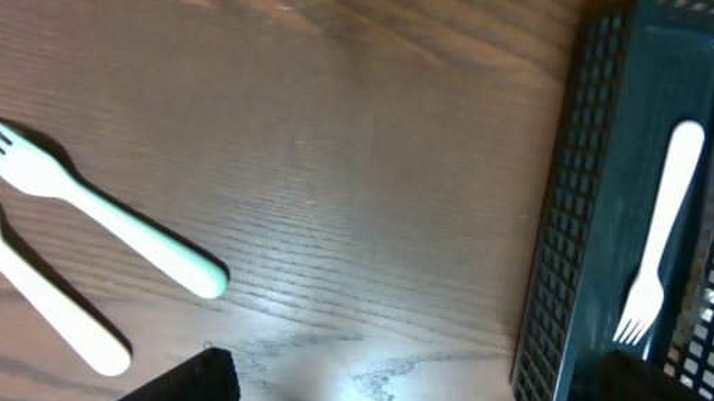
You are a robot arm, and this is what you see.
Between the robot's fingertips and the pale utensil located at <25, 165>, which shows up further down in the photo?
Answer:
the robot's fingertips
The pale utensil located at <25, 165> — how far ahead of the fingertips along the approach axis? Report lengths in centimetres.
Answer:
16.5 cm
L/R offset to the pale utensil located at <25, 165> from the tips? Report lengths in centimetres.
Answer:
left: 21.4 cm
